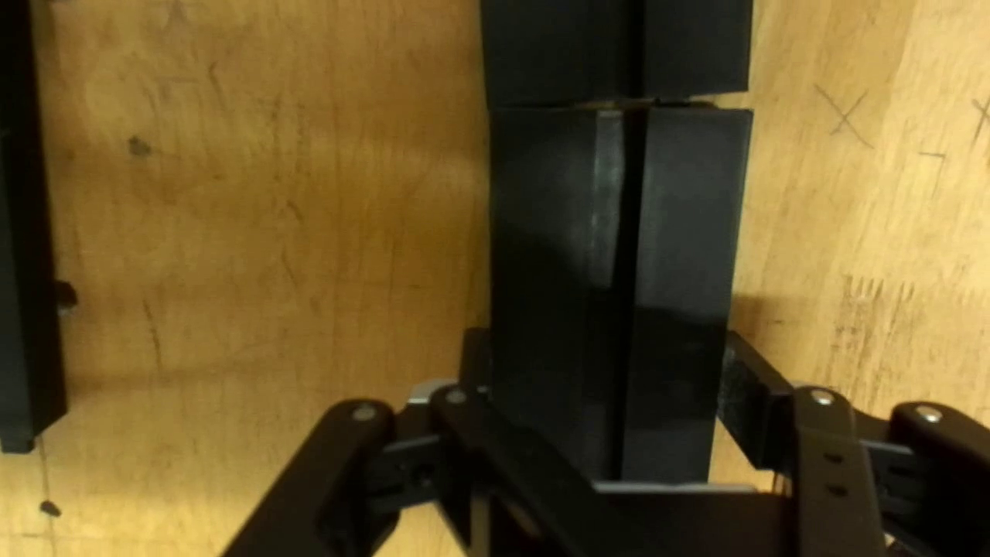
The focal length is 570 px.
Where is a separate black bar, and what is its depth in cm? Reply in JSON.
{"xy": [696, 136], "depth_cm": 13.4}
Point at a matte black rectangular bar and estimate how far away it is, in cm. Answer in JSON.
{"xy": [561, 287], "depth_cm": 14.2}
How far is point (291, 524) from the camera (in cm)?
8.4
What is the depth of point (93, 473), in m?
0.173
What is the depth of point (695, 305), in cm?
14.6
